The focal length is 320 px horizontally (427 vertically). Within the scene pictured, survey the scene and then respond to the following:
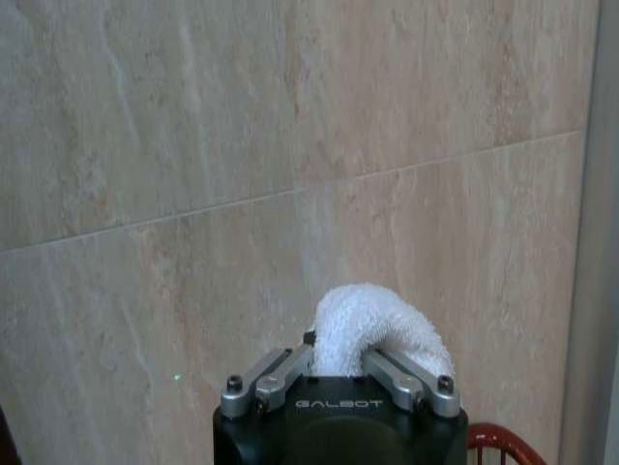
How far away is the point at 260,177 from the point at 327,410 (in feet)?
0.424

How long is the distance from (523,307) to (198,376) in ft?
0.873

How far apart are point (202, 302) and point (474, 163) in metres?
0.215

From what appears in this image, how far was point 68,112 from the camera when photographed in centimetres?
19.4

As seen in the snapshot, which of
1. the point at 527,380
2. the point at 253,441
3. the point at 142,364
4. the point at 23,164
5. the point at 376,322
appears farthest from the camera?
the point at 527,380

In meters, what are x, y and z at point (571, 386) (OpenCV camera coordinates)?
(0.219, 0.093, 0.266)

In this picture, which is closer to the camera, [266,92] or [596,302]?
[266,92]

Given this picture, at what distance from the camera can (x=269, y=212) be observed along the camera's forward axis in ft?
0.726

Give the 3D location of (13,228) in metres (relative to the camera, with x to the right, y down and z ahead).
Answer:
(-0.197, -0.006, 0.203)

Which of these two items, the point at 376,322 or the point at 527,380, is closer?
the point at 376,322

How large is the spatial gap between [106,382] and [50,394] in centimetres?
4.0

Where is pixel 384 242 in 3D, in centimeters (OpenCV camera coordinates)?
(5.3, 0.2, 23.6)

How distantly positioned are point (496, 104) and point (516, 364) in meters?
0.167

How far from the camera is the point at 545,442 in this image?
28.8 centimetres

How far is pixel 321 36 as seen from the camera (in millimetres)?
204

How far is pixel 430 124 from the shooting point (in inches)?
8.80

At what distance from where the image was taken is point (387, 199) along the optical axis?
23.0 cm

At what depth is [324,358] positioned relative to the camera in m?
0.158

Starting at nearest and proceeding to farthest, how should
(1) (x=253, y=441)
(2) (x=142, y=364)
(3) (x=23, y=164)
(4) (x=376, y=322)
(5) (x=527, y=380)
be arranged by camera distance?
(1) (x=253, y=441), (4) (x=376, y=322), (3) (x=23, y=164), (2) (x=142, y=364), (5) (x=527, y=380)

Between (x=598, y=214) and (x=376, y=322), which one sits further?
(x=598, y=214)

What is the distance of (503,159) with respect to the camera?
23.5cm

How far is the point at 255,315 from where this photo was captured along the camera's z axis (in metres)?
0.234

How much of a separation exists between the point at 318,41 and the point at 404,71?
61mm
